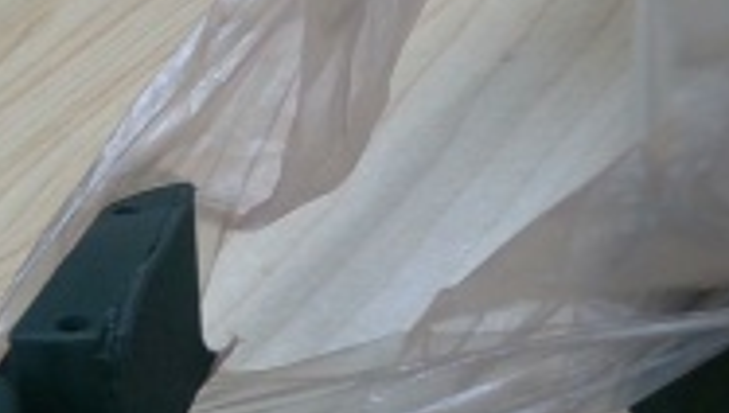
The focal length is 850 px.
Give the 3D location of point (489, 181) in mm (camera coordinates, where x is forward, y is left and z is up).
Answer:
(187, -27, 5)

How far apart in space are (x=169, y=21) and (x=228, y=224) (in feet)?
0.272

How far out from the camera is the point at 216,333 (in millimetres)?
172

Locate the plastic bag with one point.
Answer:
(430, 375)

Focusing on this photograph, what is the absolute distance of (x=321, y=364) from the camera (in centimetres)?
16.0

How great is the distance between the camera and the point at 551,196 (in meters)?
0.182

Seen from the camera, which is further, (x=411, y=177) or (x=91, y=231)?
(x=411, y=177)

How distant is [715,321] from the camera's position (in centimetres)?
8.8

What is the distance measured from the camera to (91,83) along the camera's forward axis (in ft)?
0.749

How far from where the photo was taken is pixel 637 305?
9.7 centimetres

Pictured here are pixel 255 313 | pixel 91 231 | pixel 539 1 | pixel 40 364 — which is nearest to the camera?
pixel 40 364

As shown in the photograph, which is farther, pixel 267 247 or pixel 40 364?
pixel 267 247

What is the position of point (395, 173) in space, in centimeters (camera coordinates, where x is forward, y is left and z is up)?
(19.2, -0.7, 0.7)

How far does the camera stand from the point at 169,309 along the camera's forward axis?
0.093m

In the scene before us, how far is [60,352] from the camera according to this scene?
0.244 ft

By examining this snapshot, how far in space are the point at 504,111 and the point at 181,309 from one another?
12.0cm

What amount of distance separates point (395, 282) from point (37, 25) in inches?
5.70

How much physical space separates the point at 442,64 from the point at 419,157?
0.102 feet
